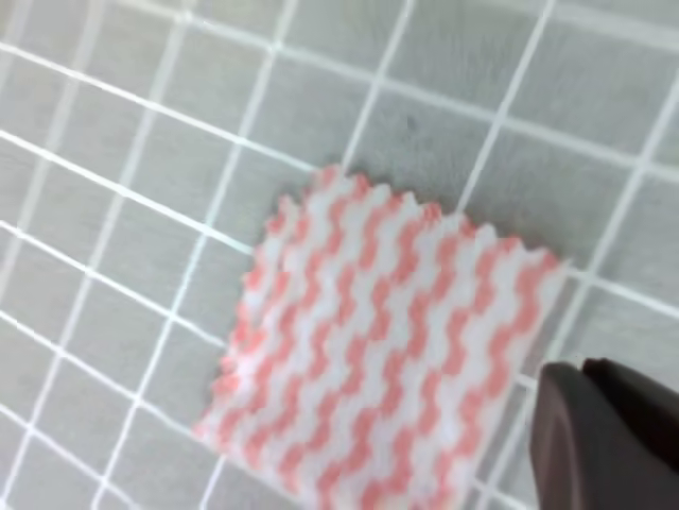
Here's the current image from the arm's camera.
Tell me how far into the scene the towel near column 382, row 352 sits, measured from the camera. I need it in inches. Answer in a sentence.
The range from the camera to the towel near column 382, row 352 is 9.2 inches.
From where this photo was taken, how far away is the point at column 44, row 363? I need it in inches. Answer in a sentence.
In this image, the depth of the point at column 44, row 363 is roughly 11.7 inches.
Taking 5 inches as the threshold, is the point at column 582, row 39 beyond it from the camera? Return a boolean.
True
